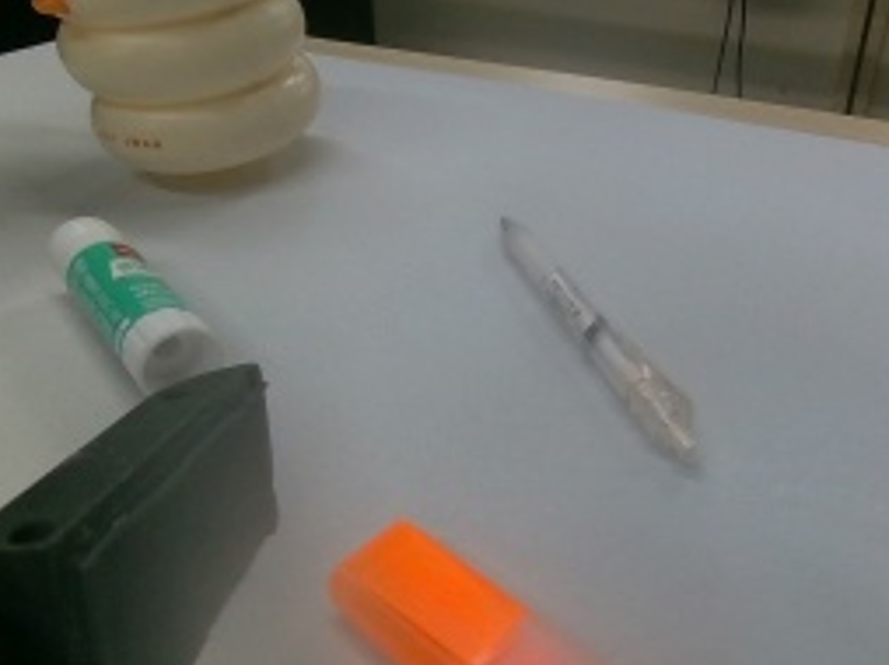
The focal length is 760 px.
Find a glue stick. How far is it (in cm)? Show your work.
Pixel: (131, 302)
Endpoints: (92, 325), (162, 278)
Size in the image = √((162 − 92)² + (325 − 278)²) = 84 px
Actual size ≈ 2.5 cm
Distance = focal length × actual size ÷ size in the image = 760 × 2.5 ÷ 84 = 22.6 cm
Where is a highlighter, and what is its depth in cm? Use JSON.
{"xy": [495, 659], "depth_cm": 14.2}
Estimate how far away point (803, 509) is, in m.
0.191
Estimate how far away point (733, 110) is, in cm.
49.5
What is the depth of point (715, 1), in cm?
142.9
